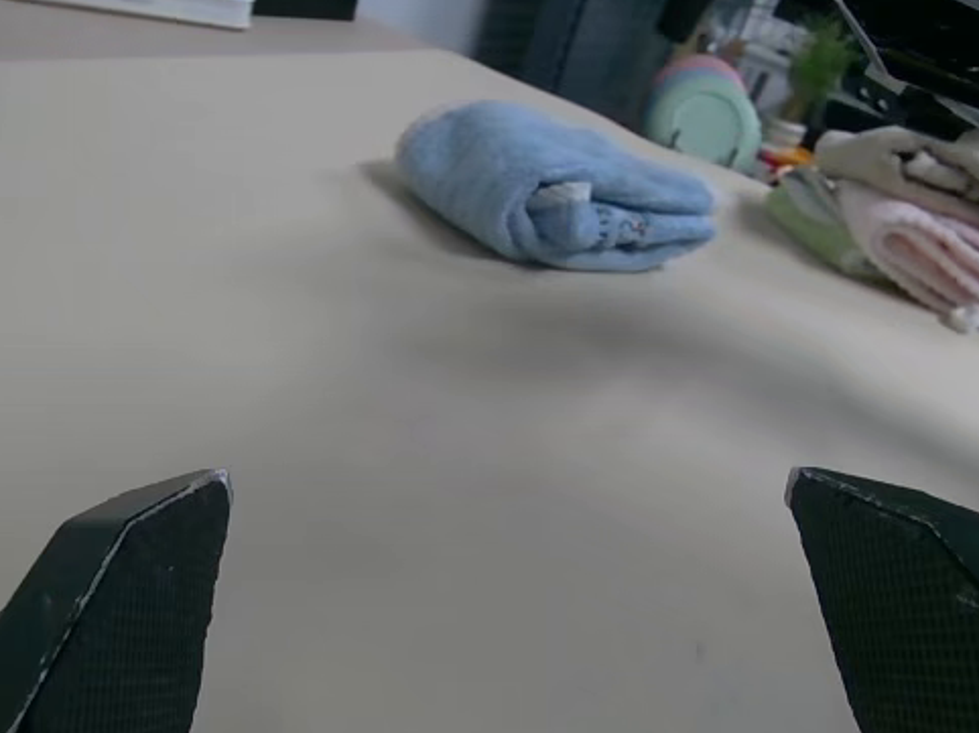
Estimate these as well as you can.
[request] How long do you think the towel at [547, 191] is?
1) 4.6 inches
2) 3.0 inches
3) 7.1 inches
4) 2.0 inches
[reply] 3
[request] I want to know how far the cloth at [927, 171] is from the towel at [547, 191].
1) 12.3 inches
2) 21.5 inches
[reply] 1
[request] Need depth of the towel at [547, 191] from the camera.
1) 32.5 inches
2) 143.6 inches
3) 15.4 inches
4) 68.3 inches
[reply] 3
